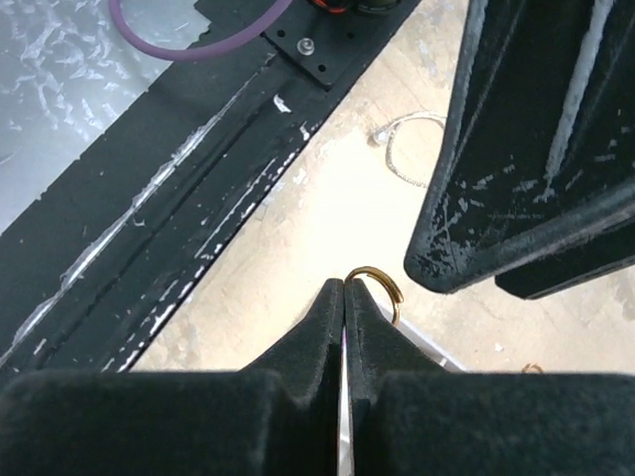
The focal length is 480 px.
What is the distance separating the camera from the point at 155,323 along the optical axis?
1.067 ft

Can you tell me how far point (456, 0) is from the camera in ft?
1.399

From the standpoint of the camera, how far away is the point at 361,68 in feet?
1.276

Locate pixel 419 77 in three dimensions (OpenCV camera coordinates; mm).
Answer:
(89, -138, 406)

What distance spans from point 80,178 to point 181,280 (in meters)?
0.093

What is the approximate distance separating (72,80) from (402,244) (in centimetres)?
26.2

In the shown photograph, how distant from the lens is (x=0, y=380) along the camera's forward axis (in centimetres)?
29.7

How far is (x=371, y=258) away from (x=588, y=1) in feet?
0.975

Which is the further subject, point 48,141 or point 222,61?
point 222,61

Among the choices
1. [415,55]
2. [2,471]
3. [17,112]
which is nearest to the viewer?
[2,471]

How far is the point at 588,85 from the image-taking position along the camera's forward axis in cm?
7.9

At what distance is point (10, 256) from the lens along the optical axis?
0.306 m

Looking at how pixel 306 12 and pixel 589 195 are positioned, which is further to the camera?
pixel 306 12

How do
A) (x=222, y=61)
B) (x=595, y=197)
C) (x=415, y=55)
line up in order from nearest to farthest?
(x=595, y=197) → (x=222, y=61) → (x=415, y=55)

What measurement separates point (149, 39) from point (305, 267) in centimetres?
19.9

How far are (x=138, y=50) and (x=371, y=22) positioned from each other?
18.3 centimetres

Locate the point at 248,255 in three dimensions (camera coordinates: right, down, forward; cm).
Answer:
(-4.9, 1.3, 34.9)

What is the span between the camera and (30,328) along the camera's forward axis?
0.304m

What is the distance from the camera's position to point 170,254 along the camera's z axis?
333 mm

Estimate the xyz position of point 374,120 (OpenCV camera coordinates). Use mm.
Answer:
(47, -96, 389)

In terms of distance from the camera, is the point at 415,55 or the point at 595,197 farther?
the point at 415,55

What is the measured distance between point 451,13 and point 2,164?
0.373 metres

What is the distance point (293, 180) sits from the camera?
14.37 inches
